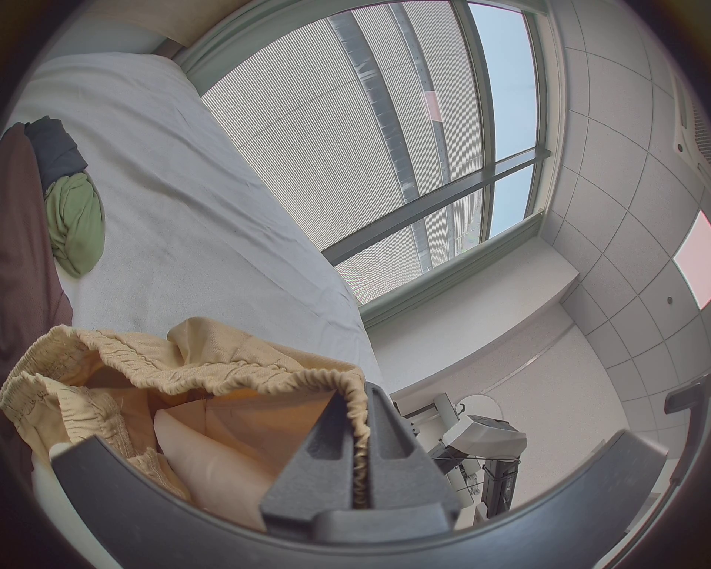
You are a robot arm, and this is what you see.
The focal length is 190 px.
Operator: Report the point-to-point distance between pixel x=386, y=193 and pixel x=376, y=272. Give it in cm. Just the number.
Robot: 72
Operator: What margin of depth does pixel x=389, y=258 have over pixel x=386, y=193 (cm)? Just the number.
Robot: 35
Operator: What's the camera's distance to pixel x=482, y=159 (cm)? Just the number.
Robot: 133
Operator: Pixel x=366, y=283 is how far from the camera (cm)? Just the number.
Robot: 186
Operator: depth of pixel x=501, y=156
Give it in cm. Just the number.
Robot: 134
